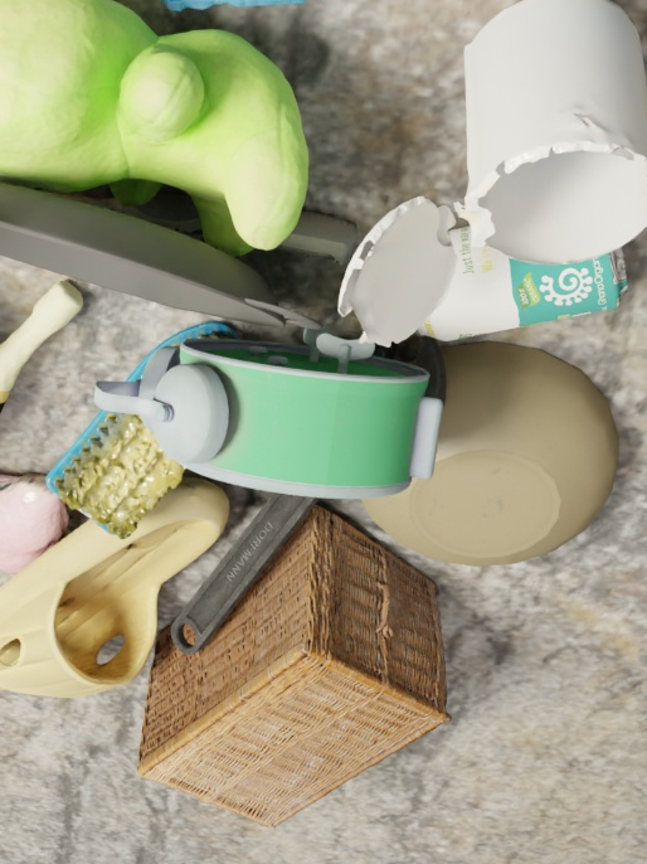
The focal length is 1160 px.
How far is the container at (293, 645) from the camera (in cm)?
74.9
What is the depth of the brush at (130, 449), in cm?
66.4
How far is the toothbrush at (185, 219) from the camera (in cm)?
60.6
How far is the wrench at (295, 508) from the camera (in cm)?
68.0
